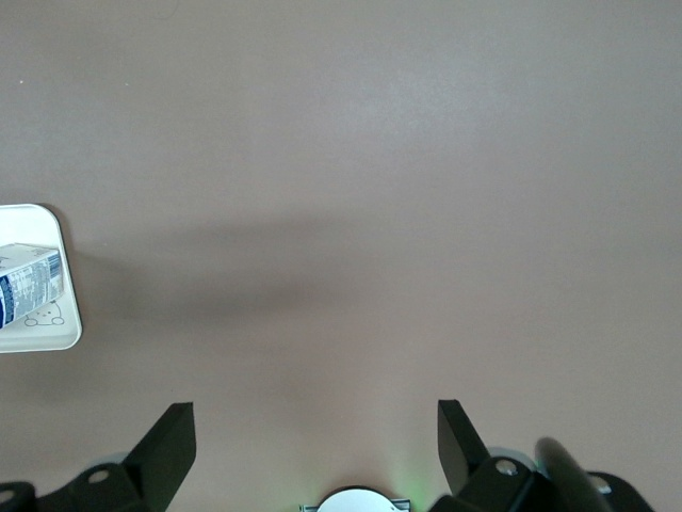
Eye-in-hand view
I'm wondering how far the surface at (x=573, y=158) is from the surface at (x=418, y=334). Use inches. 12.8 in
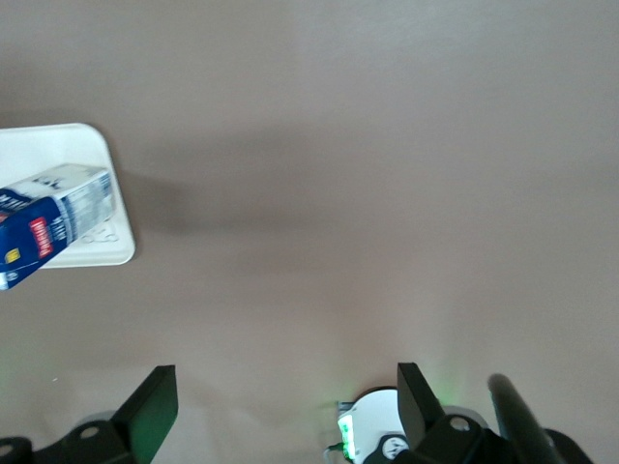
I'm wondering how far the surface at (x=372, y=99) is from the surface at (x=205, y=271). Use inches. 14.3 in
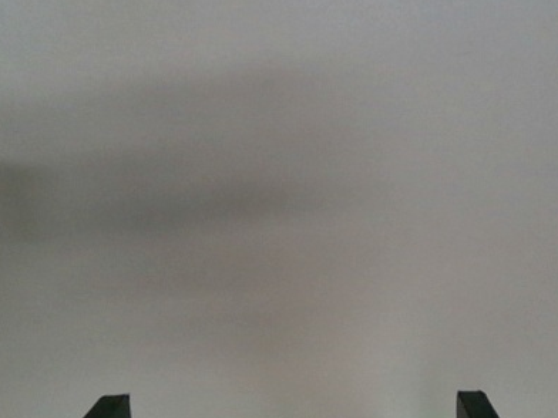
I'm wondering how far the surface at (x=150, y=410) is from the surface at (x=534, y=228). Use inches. 19.2 in
